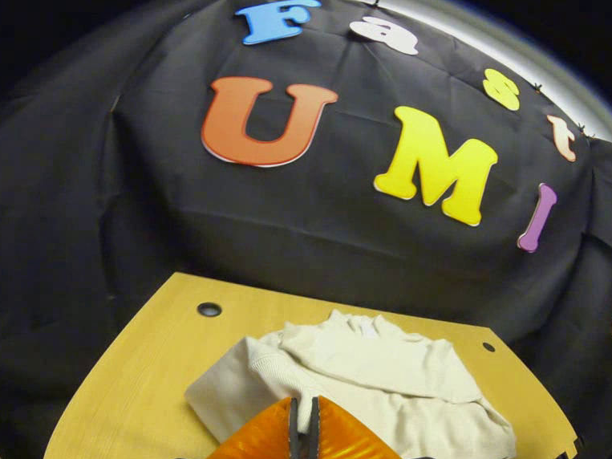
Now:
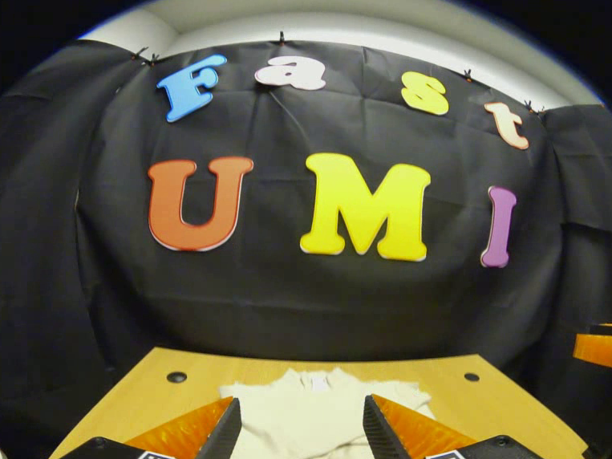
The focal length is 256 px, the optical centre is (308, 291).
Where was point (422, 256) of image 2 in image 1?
[476, 222]
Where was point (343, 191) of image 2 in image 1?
[425, 145]
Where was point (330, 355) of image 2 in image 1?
[366, 302]
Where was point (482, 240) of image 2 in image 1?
[522, 225]
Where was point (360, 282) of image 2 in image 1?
[419, 232]
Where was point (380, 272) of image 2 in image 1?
[438, 227]
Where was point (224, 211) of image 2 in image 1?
[297, 132]
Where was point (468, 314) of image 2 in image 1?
[493, 288]
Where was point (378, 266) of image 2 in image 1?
[438, 221]
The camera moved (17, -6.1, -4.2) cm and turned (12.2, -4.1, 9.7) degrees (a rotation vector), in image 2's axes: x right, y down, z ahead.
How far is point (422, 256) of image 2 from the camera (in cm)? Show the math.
Same point in image 1: (476, 222)
Lens distortion: too large to triangulate
Estimated depth ~ 64.3 cm
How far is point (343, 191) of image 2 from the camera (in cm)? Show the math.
Same point in image 1: (425, 145)
Lens distortion: too large to triangulate
Estimated depth ~ 58.7 cm
